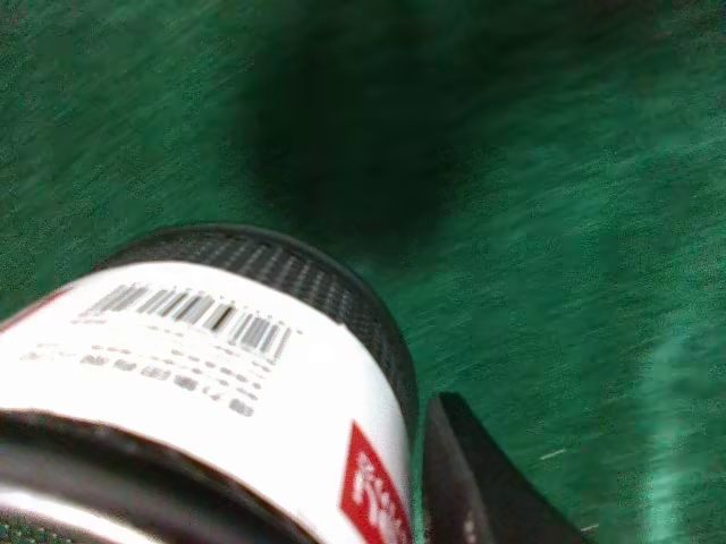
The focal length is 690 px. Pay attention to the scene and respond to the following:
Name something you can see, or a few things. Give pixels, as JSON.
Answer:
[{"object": "cup", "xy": [214, 363]}]

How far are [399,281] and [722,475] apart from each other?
0.398 feet

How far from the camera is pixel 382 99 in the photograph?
0.202m

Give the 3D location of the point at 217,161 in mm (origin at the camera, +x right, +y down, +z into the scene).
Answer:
(-45, -34, 217)

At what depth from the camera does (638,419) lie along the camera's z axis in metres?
0.223

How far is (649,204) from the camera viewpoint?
7.88 inches

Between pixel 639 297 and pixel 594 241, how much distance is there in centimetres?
2.2

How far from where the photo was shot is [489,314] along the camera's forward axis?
0.220m

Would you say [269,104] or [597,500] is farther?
[597,500]

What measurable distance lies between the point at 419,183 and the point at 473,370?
65 millimetres

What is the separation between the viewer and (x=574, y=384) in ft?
0.731

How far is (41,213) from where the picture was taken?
23.2 centimetres

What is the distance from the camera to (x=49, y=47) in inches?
8.34

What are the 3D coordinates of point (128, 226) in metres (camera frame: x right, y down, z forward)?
(-0.077, -0.014, 0.228)

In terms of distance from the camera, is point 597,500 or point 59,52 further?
point 597,500

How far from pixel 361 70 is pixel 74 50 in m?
0.088

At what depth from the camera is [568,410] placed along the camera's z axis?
226mm
